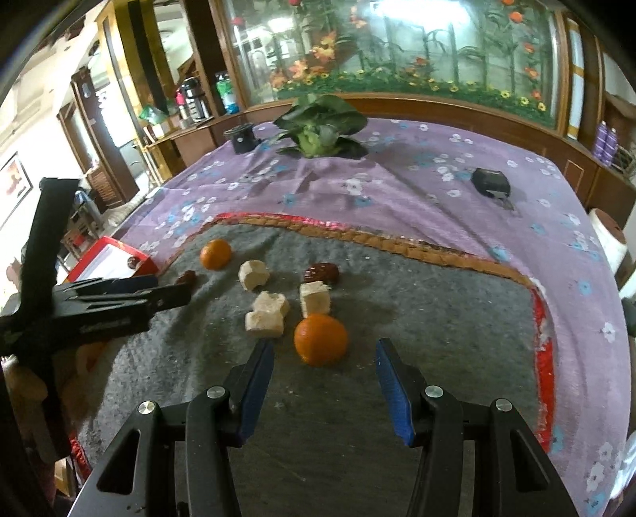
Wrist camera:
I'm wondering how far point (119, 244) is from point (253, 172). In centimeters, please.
26.8 cm.
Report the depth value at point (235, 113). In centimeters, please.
119.2 cm.
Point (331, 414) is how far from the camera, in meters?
0.139 m.
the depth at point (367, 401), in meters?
0.141 m.
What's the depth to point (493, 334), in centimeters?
14.6 cm.
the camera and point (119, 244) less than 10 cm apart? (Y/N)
N.
